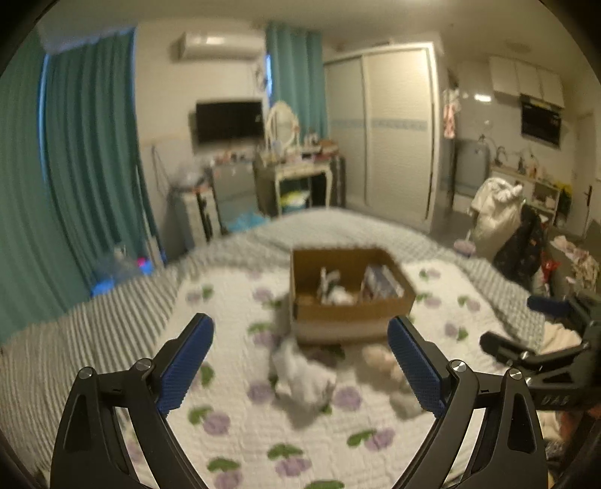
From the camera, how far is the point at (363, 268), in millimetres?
525 mm
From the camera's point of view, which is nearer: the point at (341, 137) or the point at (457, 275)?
the point at (457, 275)
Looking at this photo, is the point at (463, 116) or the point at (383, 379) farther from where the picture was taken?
the point at (463, 116)
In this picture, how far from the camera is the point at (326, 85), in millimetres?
2473 mm
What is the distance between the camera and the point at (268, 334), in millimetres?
420 mm
